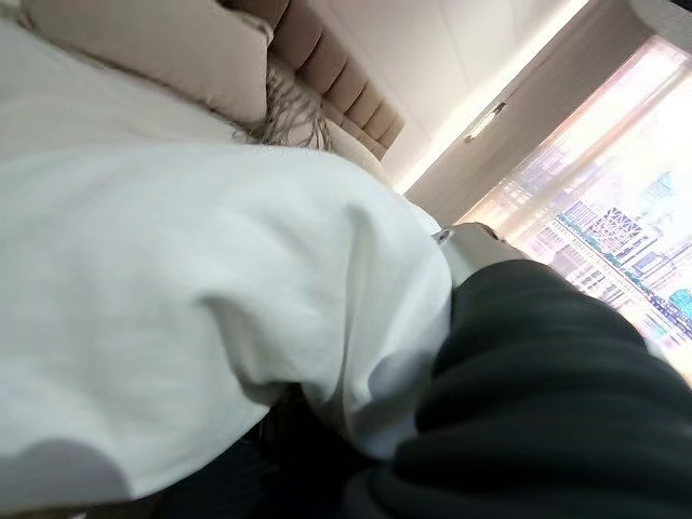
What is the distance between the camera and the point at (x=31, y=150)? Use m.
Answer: About 0.384 m.
